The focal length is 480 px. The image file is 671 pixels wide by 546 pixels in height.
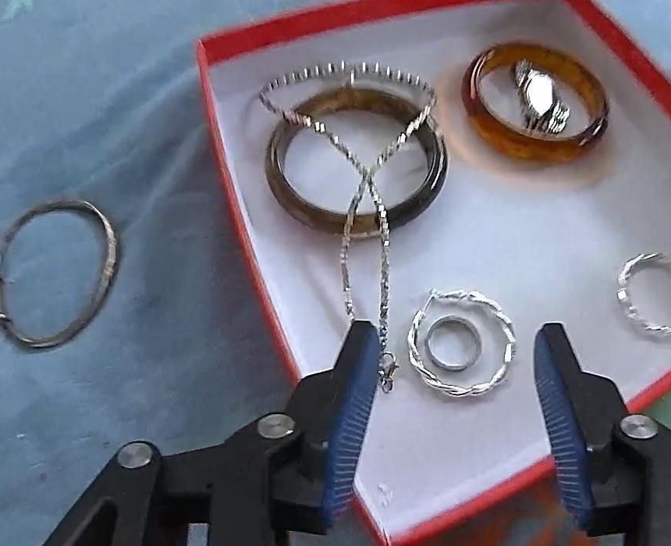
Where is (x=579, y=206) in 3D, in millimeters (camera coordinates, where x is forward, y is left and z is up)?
(192, -108, 28)

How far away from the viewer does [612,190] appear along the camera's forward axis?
0.194 m

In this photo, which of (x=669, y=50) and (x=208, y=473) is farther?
(x=669, y=50)

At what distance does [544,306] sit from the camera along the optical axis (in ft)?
0.578

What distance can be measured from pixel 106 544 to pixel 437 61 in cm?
23.8

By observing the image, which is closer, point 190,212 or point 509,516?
point 509,516

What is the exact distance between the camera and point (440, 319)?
173 mm

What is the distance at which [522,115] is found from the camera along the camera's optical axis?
209mm

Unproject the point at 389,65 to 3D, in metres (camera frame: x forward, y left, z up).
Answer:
(0.222, -0.024, 0.102)

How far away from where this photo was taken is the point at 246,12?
0.794ft

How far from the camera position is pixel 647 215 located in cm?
18.8

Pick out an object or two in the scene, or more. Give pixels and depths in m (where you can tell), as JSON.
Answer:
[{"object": "white floor", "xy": [524, 242], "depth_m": 0.187}, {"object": "silver chain", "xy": [367, 168]}, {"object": "thin silver bracelet", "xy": [52, 273]}, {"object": "amber bangle", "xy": [536, 105]}]

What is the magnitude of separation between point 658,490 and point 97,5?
13.77 inches

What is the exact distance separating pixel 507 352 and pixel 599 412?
0.094m

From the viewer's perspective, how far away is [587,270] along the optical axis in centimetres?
18.0

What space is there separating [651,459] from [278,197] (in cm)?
16.0

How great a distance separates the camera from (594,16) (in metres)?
0.202

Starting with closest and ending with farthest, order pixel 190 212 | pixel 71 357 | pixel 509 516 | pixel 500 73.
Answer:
1. pixel 509 516
2. pixel 71 357
3. pixel 190 212
4. pixel 500 73
